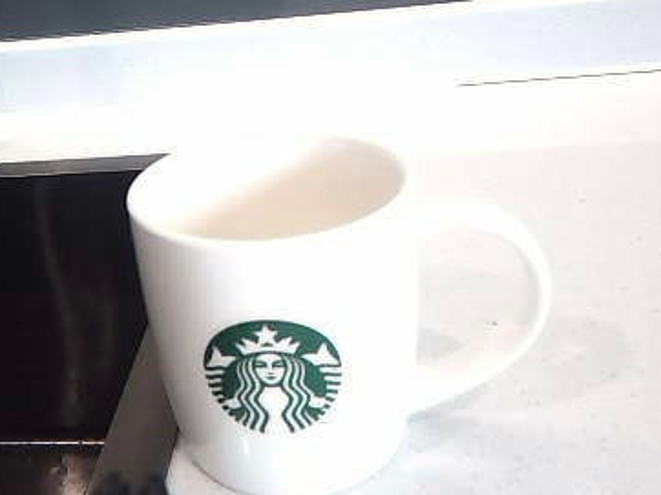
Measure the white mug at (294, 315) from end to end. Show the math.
Physical size ≈ 12.0 cm
Endpoints: (155, 340), (549, 272)
Apparent size = √((549 − 155)² + (340 − 272)²) = 400 px
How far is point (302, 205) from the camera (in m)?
0.286
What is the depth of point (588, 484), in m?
0.246
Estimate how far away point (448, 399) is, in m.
0.281
